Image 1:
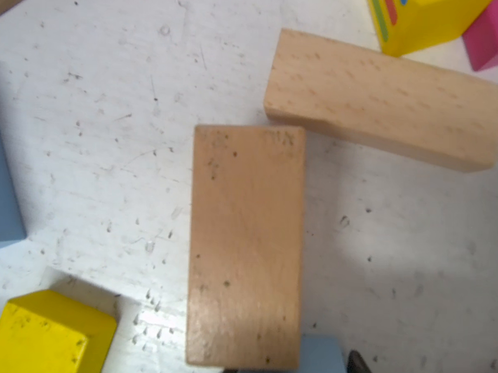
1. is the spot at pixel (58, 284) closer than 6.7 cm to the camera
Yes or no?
No
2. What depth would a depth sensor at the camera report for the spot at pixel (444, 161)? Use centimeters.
8.4 cm
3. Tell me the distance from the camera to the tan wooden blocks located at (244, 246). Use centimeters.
7.3 cm
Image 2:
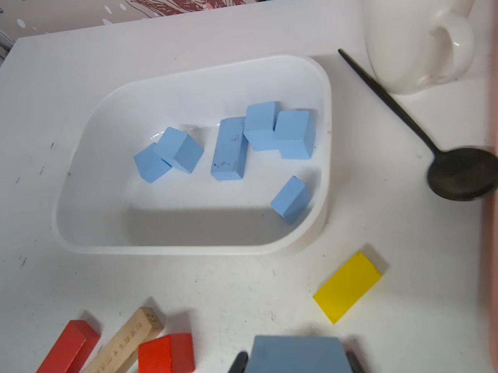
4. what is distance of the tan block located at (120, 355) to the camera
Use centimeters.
24.9 cm
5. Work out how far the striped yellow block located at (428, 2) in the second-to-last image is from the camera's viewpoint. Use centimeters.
7.1 cm
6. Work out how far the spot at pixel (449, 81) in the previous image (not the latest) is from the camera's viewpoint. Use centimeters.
8.0 cm
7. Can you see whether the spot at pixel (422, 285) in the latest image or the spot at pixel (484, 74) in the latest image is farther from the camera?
The spot at pixel (484, 74) in the latest image
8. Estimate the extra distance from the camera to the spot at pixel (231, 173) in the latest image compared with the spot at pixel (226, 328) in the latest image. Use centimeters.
4.4 cm
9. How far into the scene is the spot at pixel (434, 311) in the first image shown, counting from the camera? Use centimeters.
8.7 cm
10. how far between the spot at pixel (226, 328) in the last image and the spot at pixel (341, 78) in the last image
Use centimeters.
25.5 cm
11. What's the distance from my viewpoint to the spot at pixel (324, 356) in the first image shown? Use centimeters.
8.1 cm
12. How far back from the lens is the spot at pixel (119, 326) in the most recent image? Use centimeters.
27.8 cm
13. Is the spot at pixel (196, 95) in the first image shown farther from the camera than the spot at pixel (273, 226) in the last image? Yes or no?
No
